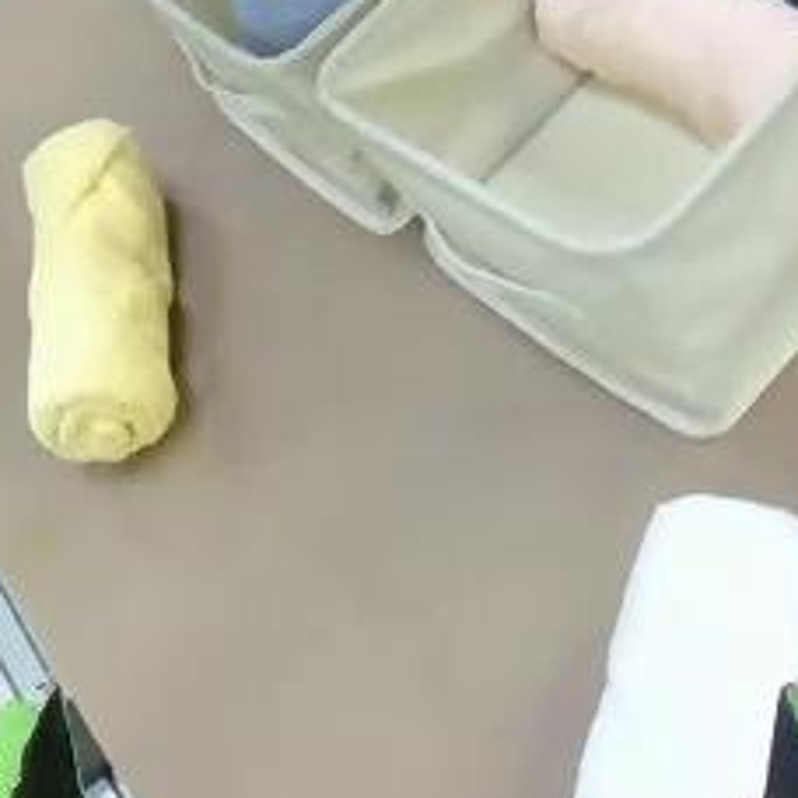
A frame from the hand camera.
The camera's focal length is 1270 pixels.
- Give me the width of the yellow roll at 99,379, please. Roughly is fine. Don't use digits.
- eight centimetres
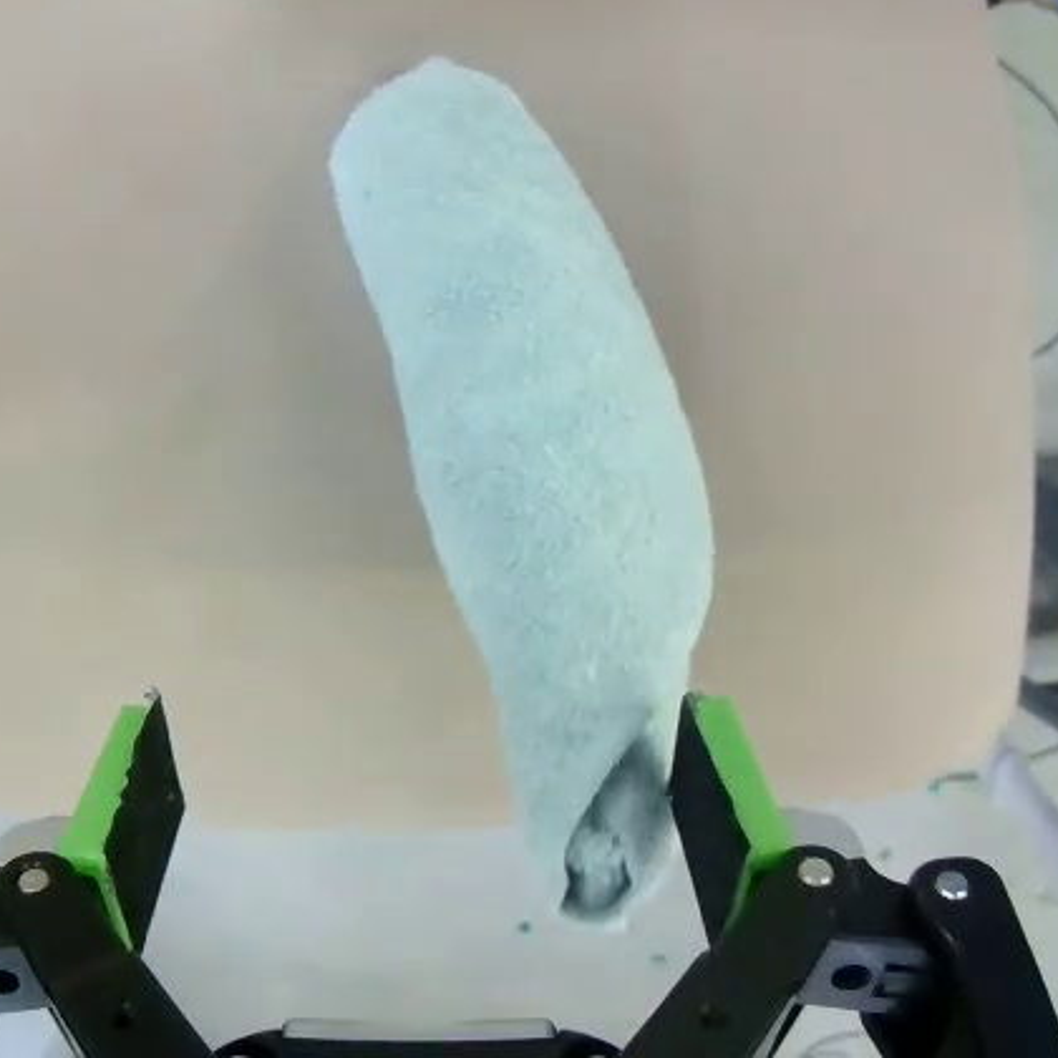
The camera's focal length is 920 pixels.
- Give me the width of the towel at 550,447, please. Roughly is fine. Don't use digits.
- six centimetres
